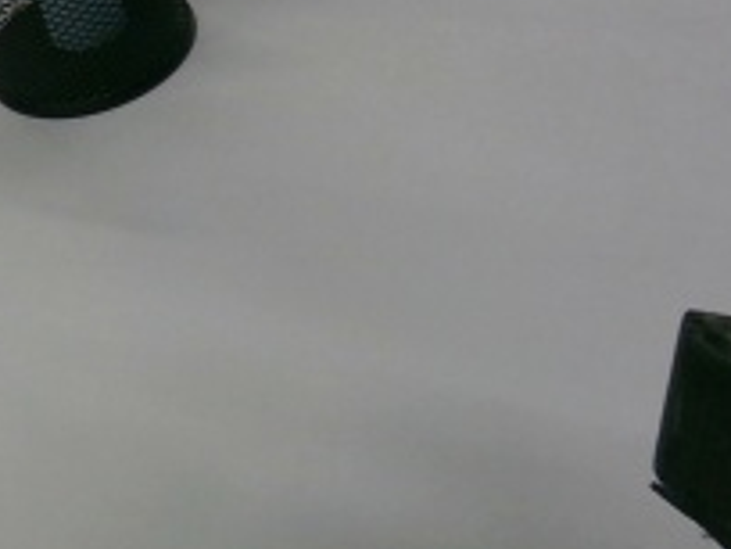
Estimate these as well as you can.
Prompt: Compute the depth of the spot at pixel column 381, row 73 in camera coordinates. (in mm) Use a full sentence.
Response: From where the picture was taken, the spot at pixel column 381, row 73 is about 270 mm away.

Prompt: what is distance between the spot at pixel column 313, row 231 and the spot at pixel column 112, row 109
(in mm) Use a full sentence.
Response: Going straight from the spot at pixel column 313, row 231 to the spot at pixel column 112, row 109 covers 97 mm.

Prompt: The spot at pixel column 349, row 299 and the spot at pixel column 130, row 59: distance, in mm? Use a full sentence.
Response: The direct distance between the spot at pixel column 349, row 299 and the spot at pixel column 130, row 59 works out to 122 mm.

Prompt: As seen in the photo, which lies farther from the camera: the spot at pixel column 564, row 177 or the spot at pixel column 234, row 547? Use a full sentence.
Response: From the camera's viewpoint, the farther of the spot at pixel column 564, row 177 and the spot at pixel column 234, row 547 is the spot at pixel column 564, row 177.

Prompt: How far back from the lens is the spot at pixel column 313, row 231, in mm? Use a full sentence.
Response: The spot at pixel column 313, row 231 is at a depth of 226 mm.

